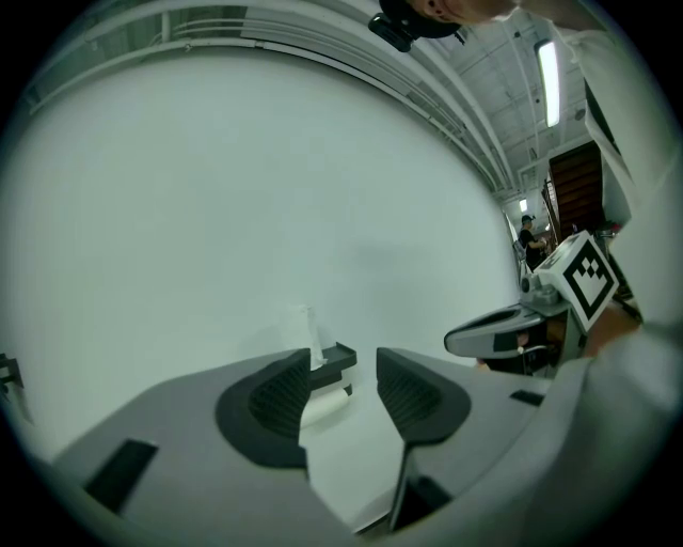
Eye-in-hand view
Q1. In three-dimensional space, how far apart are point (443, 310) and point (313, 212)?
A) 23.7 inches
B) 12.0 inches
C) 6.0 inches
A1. A)

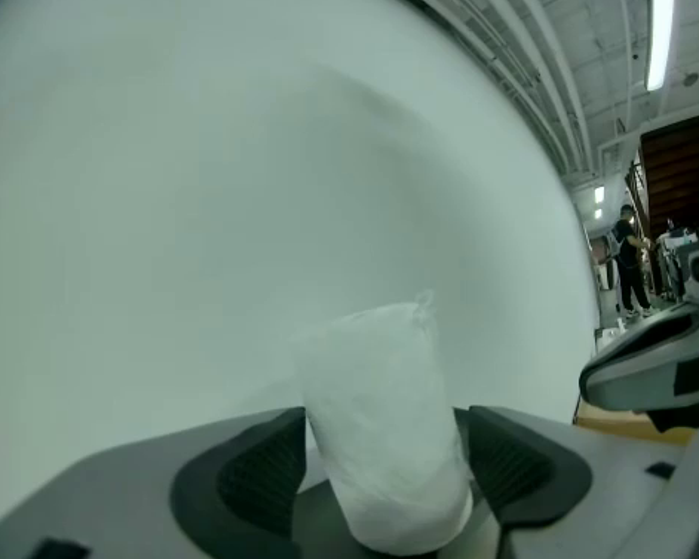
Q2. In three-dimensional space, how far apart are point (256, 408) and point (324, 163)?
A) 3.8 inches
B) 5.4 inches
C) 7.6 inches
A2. C)

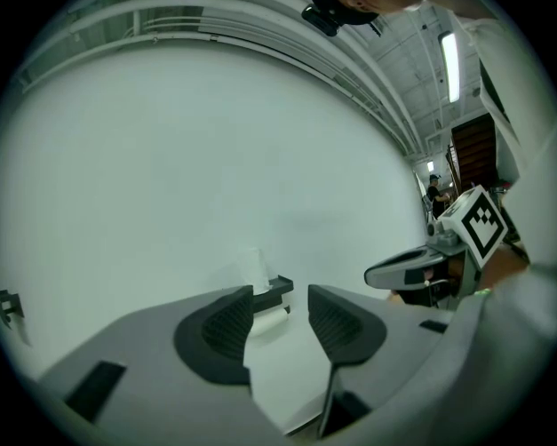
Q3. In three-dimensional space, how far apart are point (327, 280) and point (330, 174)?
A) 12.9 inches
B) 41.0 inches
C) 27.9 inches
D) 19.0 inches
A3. D)

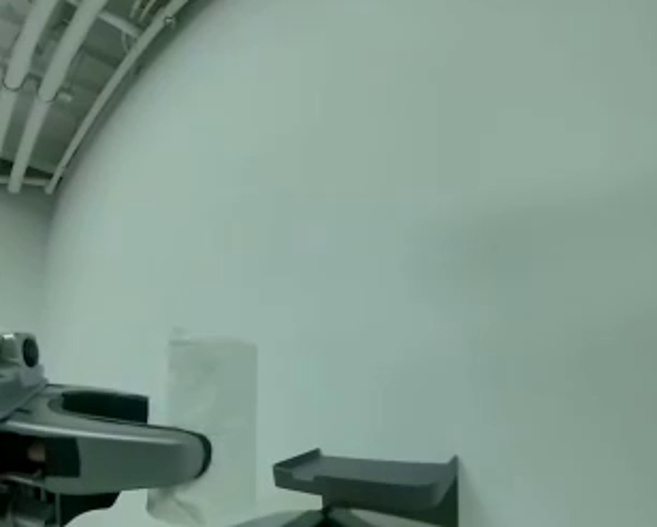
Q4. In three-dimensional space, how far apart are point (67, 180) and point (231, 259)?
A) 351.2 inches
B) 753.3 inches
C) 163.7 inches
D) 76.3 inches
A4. D)

